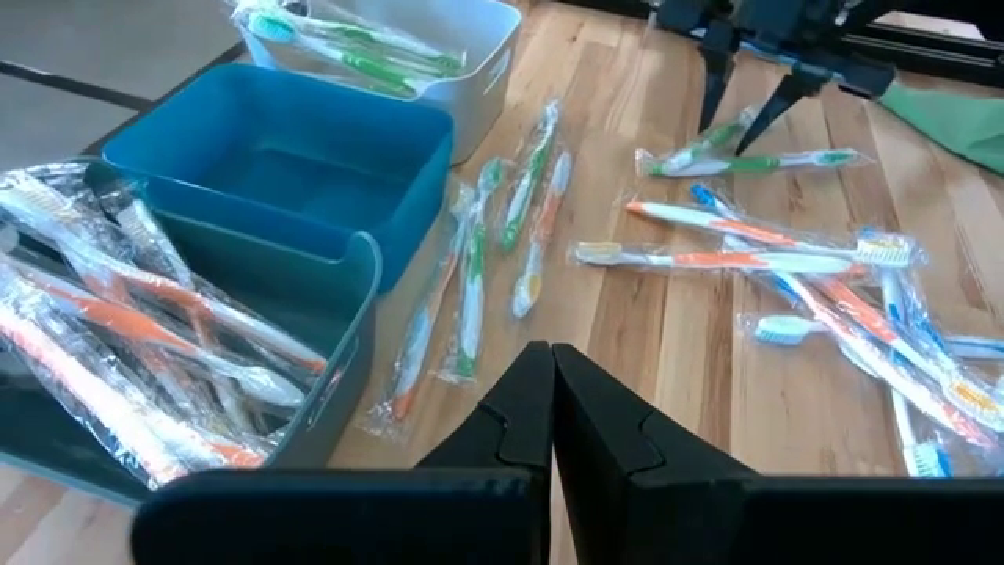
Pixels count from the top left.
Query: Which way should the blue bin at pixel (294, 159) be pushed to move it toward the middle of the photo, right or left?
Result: right
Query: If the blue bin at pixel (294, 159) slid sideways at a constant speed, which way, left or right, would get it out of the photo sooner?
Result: left
